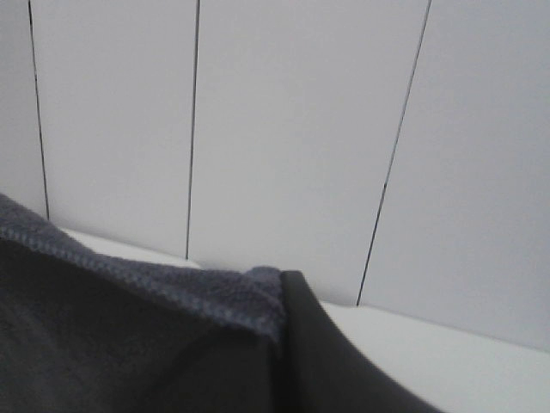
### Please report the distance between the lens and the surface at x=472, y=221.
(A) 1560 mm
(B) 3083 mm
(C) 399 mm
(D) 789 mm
(D) 789 mm

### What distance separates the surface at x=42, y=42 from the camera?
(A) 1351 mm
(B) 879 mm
(B) 879 mm

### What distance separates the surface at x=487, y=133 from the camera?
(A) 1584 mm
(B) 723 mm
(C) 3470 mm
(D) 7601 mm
(B) 723 mm

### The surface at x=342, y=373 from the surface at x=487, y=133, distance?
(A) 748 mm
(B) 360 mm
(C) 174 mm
(A) 748 mm

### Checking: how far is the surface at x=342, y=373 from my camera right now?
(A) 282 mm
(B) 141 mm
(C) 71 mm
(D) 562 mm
(C) 71 mm

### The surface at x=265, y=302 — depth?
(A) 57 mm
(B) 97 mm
(B) 97 mm

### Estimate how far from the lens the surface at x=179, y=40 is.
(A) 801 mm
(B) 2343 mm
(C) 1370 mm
(A) 801 mm

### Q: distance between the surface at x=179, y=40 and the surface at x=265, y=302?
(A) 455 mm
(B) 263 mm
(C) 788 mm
(C) 788 mm

